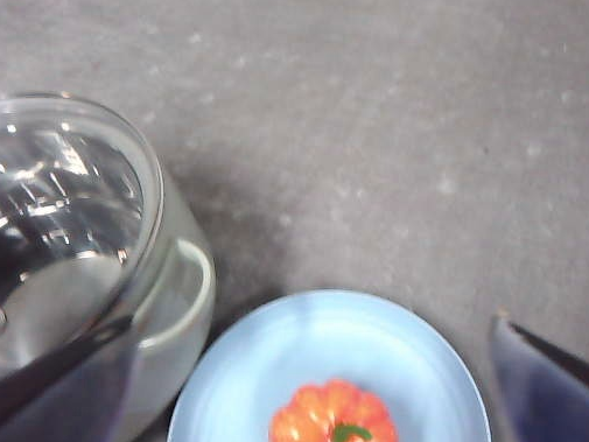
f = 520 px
### Give me the depth of the spot at pixel 274,18. Report lengths in m.
About 0.650 meters.

### The spot at pixel 83,135 from the spot at pixel 327,285, distance in m?
About 0.209 meters.

### Which is at a greater distance from the camera, the spot at pixel 317,74 or the spot at pixel 395,392?
The spot at pixel 317,74.

### From the camera's point of view, is the spot at pixel 511,260 more than 0.2 meters away? True or false?
True.

### Find the distance between the spot at pixel 395,392 and the spot at pixel 569,126. Report lengths in m.
About 0.301 meters.

### Is distance camera to the spot at pixel 327,285 smaller than 0.8 meters? True or false?
True.

